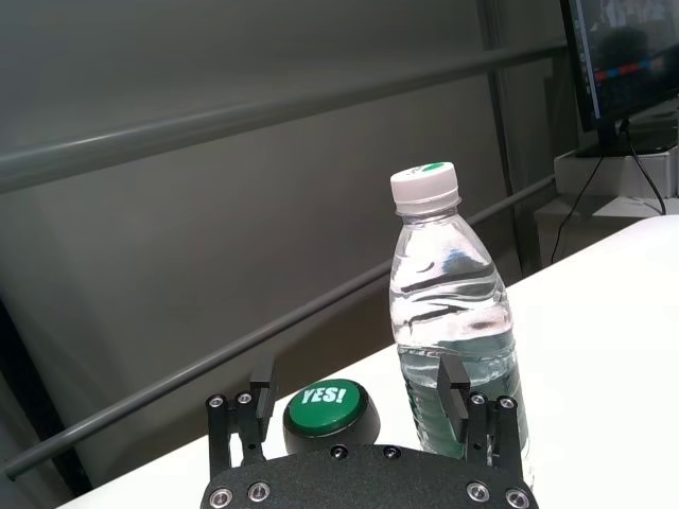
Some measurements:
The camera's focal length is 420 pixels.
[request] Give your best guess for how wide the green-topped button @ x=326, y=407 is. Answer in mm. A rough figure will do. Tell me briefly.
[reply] Roughly 63 millimeters.
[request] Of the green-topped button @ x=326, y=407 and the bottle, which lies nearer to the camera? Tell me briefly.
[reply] the bottle
